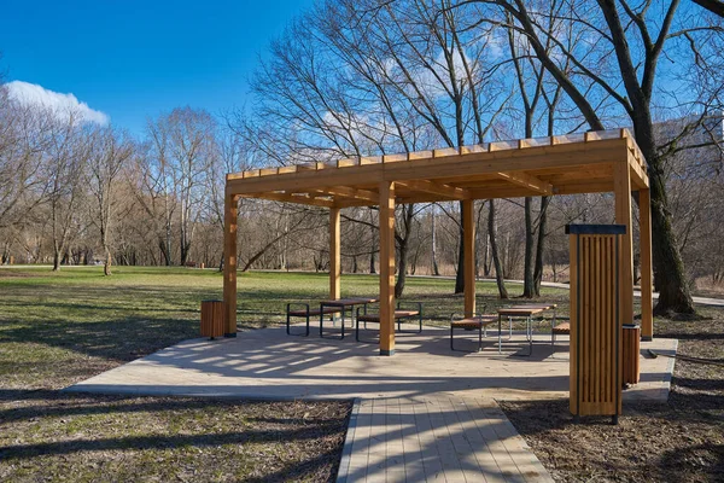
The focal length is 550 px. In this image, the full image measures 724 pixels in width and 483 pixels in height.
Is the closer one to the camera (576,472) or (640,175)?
(576,472)

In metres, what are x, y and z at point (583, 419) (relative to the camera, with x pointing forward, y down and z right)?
(4.84, 1.56, 1.94)

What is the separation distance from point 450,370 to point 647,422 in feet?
8.48

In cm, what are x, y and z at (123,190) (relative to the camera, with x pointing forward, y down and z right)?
(4709, -437, -2029)

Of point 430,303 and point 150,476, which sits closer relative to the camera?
point 150,476

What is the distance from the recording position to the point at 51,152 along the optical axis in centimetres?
3139

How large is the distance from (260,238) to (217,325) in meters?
39.4

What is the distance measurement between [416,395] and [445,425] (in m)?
1.10

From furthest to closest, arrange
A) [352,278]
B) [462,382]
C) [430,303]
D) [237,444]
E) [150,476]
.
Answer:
[352,278] > [430,303] > [462,382] > [237,444] > [150,476]

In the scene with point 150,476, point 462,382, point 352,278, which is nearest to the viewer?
point 150,476

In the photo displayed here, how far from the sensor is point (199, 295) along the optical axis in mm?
20516

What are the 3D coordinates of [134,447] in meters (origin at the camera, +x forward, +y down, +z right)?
(4.19, 1.56, -1.72)

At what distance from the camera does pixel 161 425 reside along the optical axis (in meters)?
4.75

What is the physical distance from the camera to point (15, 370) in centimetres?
705

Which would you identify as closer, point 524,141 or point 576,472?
point 576,472

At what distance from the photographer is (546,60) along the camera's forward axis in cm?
1293

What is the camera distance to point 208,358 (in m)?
7.98

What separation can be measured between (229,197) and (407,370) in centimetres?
487

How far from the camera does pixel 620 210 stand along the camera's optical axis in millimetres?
6438

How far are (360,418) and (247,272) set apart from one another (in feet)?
120

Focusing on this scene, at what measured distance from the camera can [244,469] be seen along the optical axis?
377cm

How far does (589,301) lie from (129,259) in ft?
210

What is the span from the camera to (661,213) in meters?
11.9
